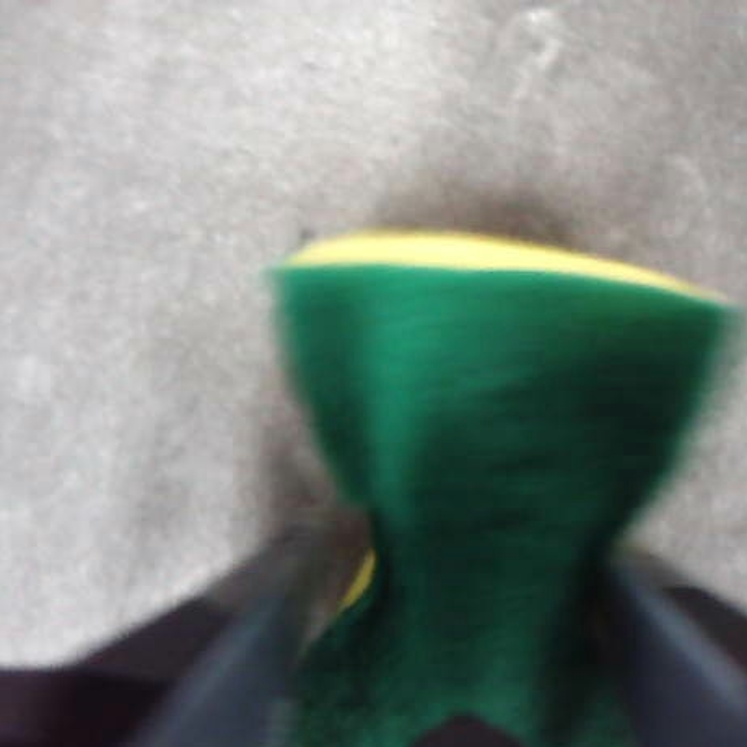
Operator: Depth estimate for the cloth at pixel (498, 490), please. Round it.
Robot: Maybe 12 centimeters.
